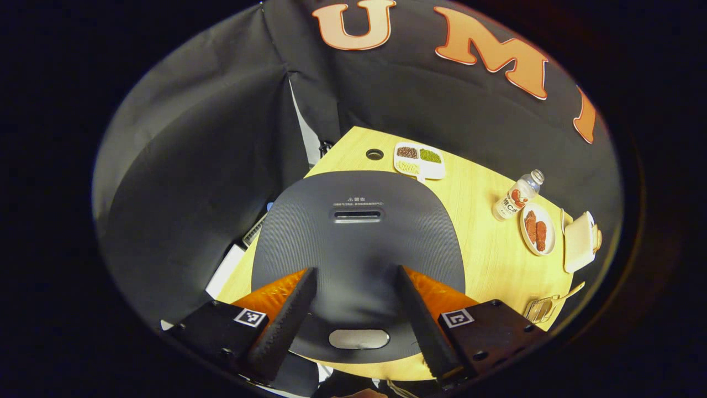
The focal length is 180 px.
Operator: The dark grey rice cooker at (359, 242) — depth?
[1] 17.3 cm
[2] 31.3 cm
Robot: [1]
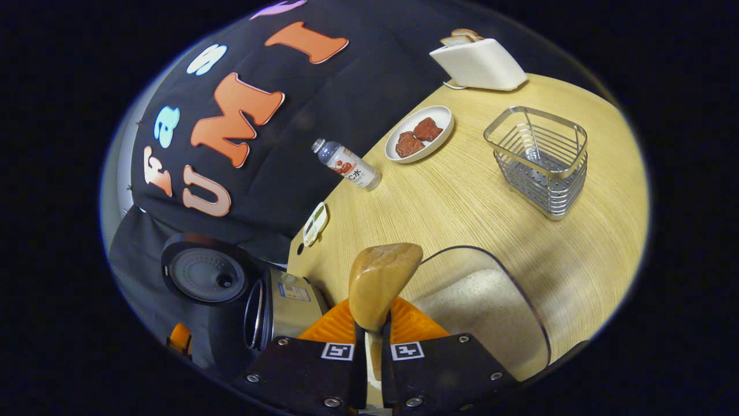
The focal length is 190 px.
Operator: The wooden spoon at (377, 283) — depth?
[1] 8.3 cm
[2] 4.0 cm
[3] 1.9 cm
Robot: [1]
